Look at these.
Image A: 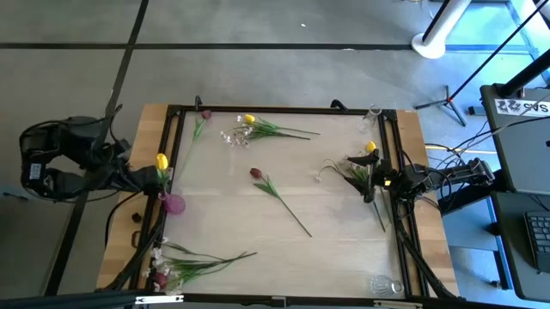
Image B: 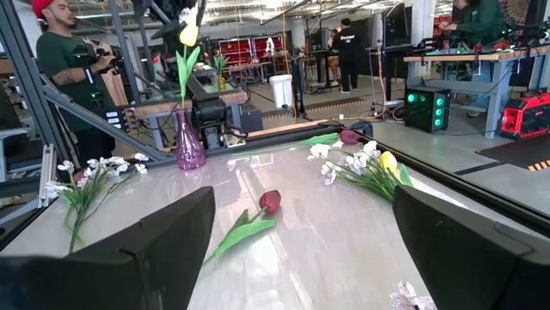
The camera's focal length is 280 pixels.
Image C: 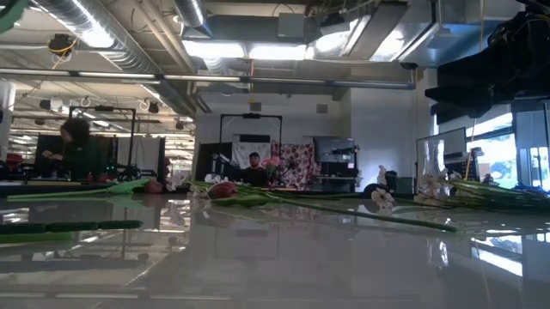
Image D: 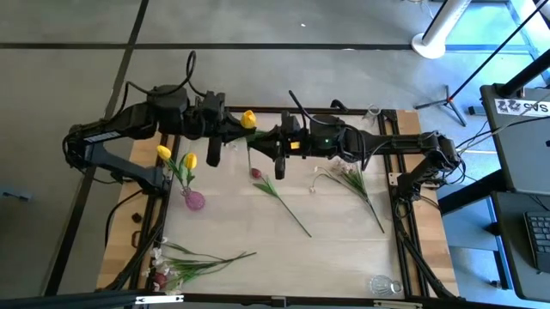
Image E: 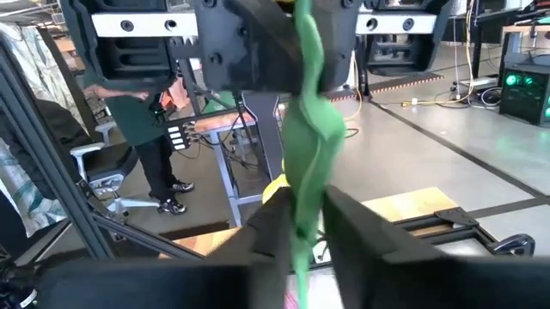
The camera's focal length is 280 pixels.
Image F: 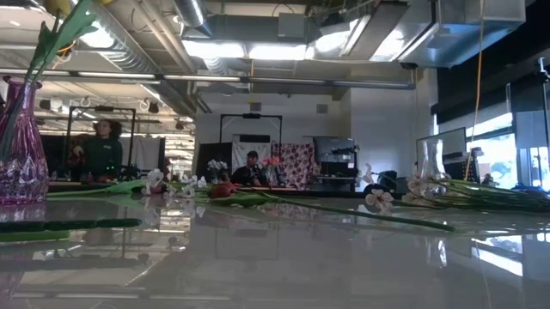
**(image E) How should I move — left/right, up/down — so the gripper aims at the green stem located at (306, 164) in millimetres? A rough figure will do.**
right 1; up 17

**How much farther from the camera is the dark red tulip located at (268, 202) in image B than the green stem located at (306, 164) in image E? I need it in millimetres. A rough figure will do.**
344

